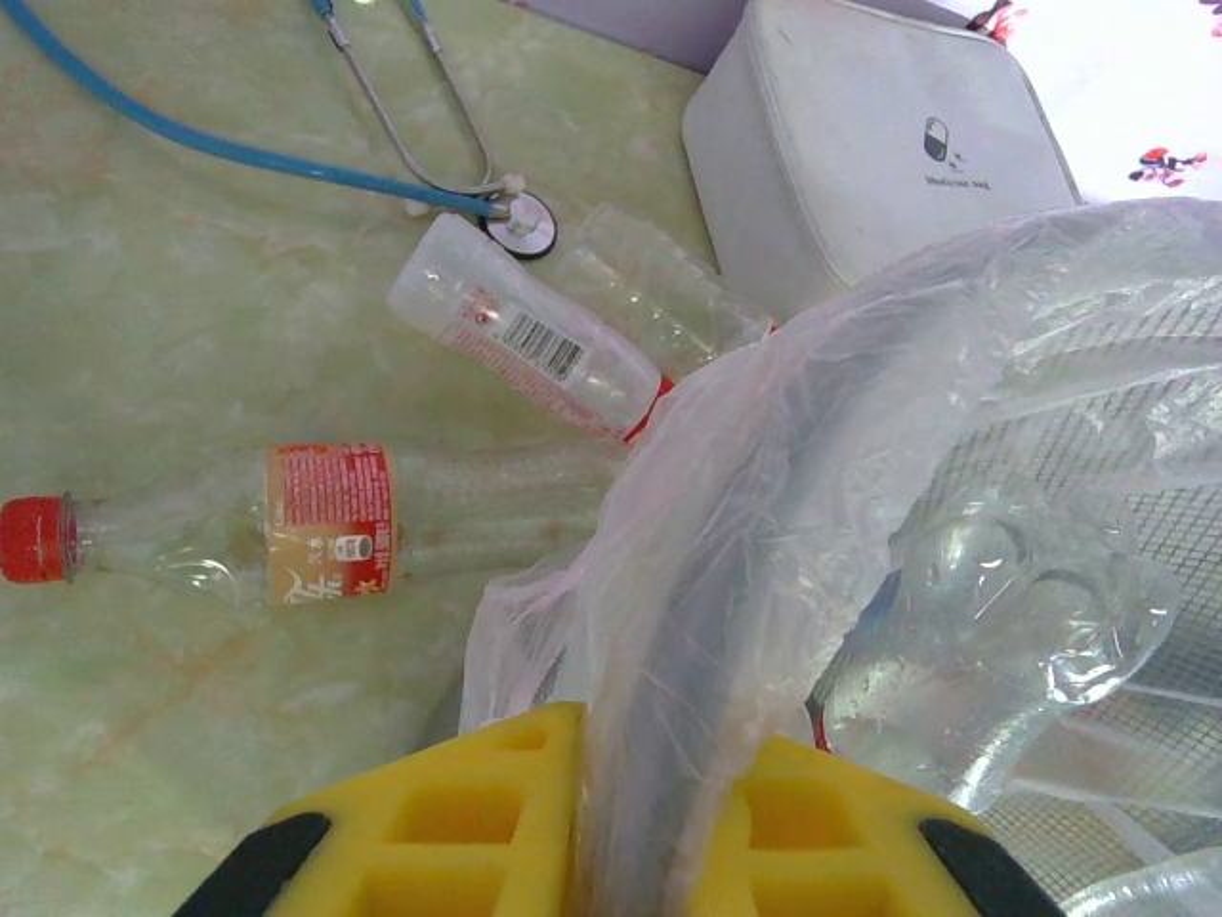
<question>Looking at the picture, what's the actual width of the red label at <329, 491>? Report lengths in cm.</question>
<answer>roughly 4.5 cm</answer>
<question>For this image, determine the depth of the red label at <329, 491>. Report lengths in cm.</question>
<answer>28.1 cm, roughly.</answer>
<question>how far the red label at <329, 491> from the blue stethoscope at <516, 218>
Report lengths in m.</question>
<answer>About 0.208 m apart.</answer>
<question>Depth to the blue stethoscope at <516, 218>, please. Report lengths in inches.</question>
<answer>16.5 in from the camera.</answer>
